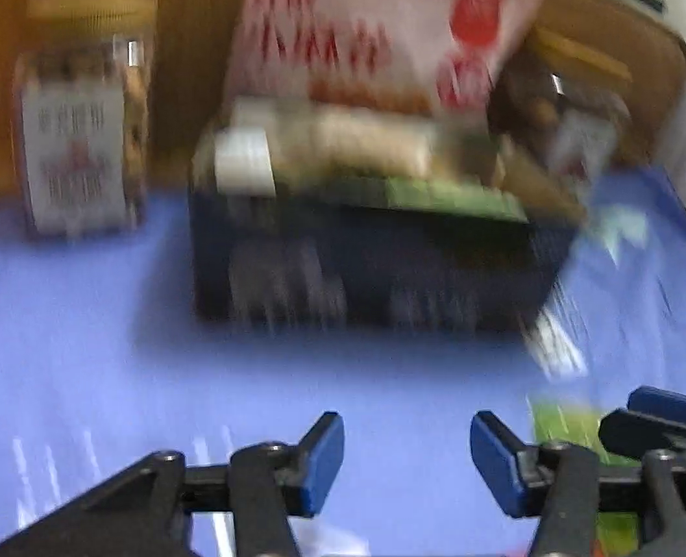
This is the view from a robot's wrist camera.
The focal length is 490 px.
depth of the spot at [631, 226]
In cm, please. 41.0cm.
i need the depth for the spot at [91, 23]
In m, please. 0.223m.
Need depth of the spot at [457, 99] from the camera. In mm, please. 316mm.
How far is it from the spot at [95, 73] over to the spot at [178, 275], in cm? 13.0cm.
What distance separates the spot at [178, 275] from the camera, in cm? 27.2cm.
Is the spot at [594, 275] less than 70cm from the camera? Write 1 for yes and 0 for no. 1
